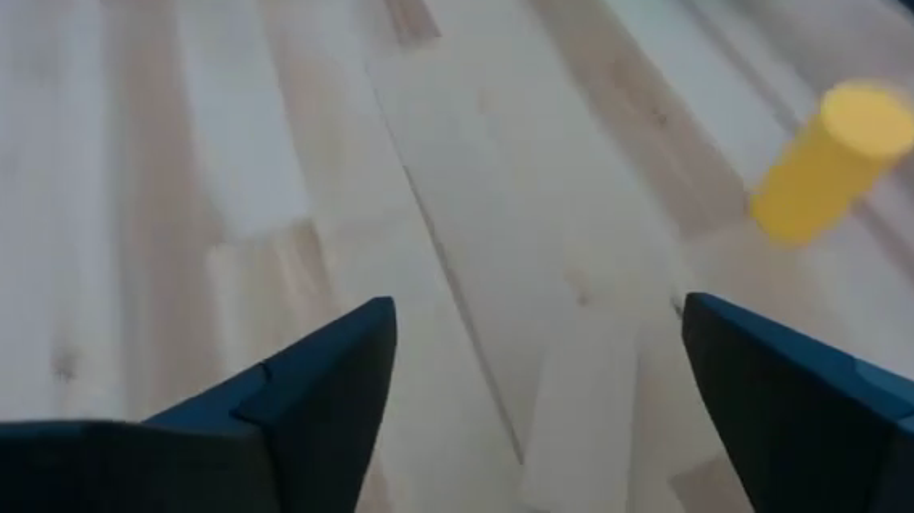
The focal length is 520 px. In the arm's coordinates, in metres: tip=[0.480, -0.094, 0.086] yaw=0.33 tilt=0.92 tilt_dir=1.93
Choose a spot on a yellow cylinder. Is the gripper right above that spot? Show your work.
Yellow cylinder: pixel (832, 161)
Going straight down, the gripper lands at: (533, 416)
Offset right in the image ~ 0.099 m
Offset up in the image ~ 0.064 m
Image right, in the arm's axes = (cos(yaw), sin(yaw)) = (cos(0.33), sin(0.33)) = (0.946, 0.324)
Image up, in the arm's axes = (-sin(yaw), cos(yaw)) = (-0.324, 0.946)
Move = offset right * image right + offset up * image up = 0.099 * (0.946, 0.324) + 0.064 * (-0.324, 0.946) = (0.073, 0.093) m
Target = tip + move = (0.480, -0.094) + (0.073, 0.093) = (0.553, -0.001) m
Length of the move = sqrt(0.073**2 + 0.093**2) = 0.118 m
Lined up (within 0.02 m)? 0.118 >= 0.02, so no
